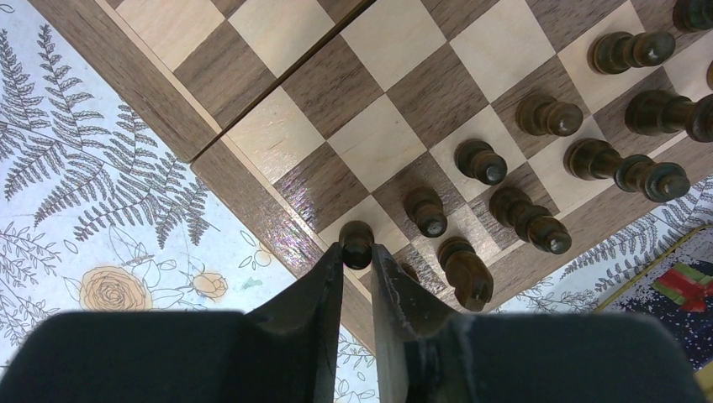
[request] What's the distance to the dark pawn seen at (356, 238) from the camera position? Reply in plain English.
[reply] The dark pawn seen at (356, 238) appears at a camera distance of 15.0 cm.
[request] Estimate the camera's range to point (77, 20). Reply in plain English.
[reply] Along the camera's viewing axis, point (77, 20) is 13.9 cm out.
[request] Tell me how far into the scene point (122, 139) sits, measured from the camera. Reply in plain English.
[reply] The z-distance from the camera to point (122, 139) is 17.8 cm.
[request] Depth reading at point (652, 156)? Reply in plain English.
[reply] The scene depth at point (652, 156) is 15.3 cm.
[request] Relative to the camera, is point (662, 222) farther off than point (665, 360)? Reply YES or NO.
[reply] YES
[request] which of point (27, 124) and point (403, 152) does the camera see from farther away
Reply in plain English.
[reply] Of point (27, 124) and point (403, 152), the one farther from the camera is point (27, 124).
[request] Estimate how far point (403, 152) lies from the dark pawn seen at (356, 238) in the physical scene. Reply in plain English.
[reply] The dark pawn seen at (356, 238) and point (403, 152) sit about 4.1 cm from each other.
